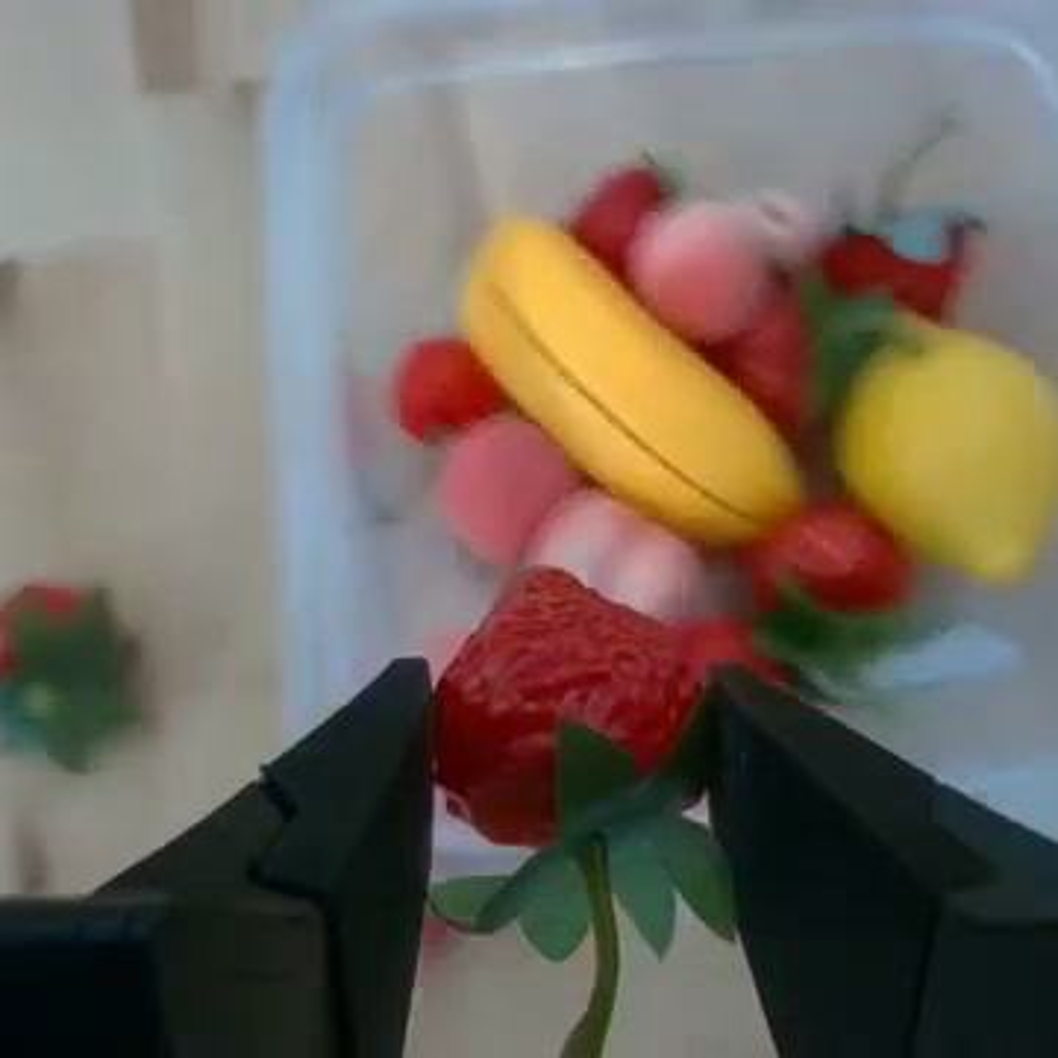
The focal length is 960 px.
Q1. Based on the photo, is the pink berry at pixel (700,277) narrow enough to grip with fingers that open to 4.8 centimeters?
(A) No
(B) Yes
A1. B

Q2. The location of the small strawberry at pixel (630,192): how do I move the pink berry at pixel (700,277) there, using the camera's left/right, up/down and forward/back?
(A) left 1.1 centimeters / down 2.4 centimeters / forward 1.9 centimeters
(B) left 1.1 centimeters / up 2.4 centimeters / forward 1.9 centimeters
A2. B

